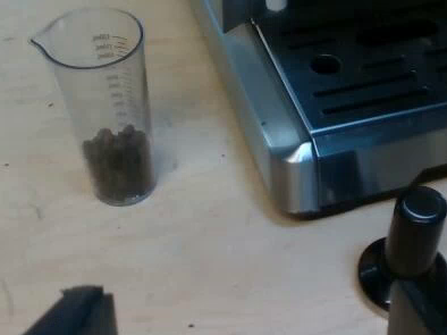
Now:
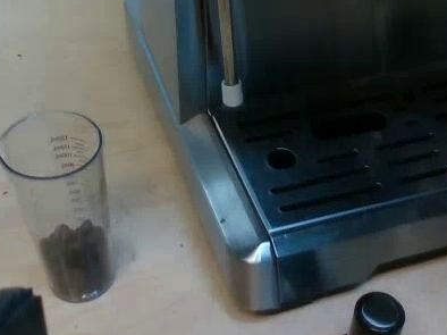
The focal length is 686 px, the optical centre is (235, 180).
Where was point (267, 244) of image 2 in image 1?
[308, 145]
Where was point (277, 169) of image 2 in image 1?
[320, 74]
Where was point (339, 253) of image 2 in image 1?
[382, 156]
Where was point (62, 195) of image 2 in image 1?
[103, 87]
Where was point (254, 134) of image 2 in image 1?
[297, 41]
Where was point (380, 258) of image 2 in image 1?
[425, 164]
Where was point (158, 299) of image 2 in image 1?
[199, 204]
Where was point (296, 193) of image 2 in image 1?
[339, 97]
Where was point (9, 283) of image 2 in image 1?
[55, 187]
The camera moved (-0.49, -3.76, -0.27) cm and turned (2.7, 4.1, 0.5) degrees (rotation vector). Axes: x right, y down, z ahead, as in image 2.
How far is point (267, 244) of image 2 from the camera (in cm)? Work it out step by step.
Match in image 1: (308, 145)
Lens distortion: small
With the camera's turn undone = (308, 145) rotated by (-2.7, -4.1, -0.5) degrees = (258, 177)
Disparity in y = 177 - 244 = -67 px
Pixels from centre = 177 - 180 = -3 px
Depth = (focal length · move down - pixels from centre · move ahead) / disparity = (686 · (-3.76) - (-3) · (-0.27)) / (-67) = (-2579.36 - 0.81) / (-67) = -2580.17 / (-67) = 38.5 cm
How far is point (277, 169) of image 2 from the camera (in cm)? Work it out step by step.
Match in image 1: (320, 74)
Lens distortion: small
With the camera's turn undone = (320, 74) rotated by (-2.7, -4.1, -0.5) degrees = (269, 107)
Disparity in y = 107 - 169 = -62 px
Pixels from centre = 107 - 180 = -73 px
Depth = (focal length · move down - pixels from centre · move ahead) / disparity = (686 · (-3.76) - (-73) · (-0.27)) / (-62) = (-2579.36 - 19.71) / (-62) = -2599.07 / (-62) = 41.9 cm
